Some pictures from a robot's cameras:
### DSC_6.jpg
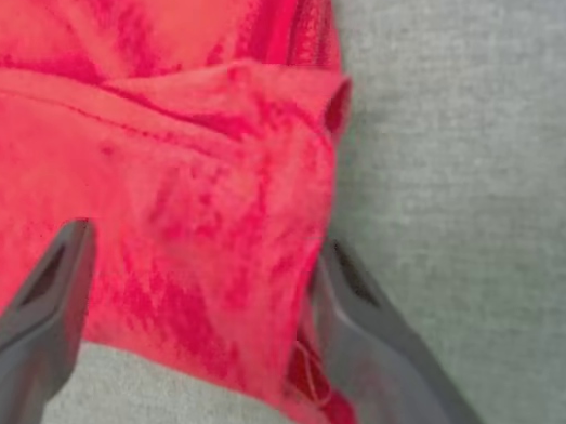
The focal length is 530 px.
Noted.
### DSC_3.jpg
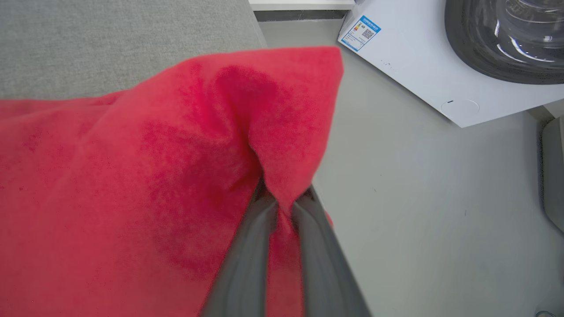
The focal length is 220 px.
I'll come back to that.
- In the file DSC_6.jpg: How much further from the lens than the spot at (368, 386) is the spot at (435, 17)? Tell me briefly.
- By about 4.4cm.
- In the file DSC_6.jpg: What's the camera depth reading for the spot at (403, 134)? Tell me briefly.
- 12.5cm from the camera.
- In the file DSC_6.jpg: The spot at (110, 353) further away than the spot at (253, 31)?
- Yes
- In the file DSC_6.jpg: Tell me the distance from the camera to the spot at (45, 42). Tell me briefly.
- I'd say 13.8cm.
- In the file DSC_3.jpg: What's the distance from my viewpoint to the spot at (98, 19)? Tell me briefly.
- About 15.6cm from the camera.
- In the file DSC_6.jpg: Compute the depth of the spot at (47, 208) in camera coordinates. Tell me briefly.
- Close to 13.2cm.
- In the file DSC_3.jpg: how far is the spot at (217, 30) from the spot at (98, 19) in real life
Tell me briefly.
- I get 9.1cm.
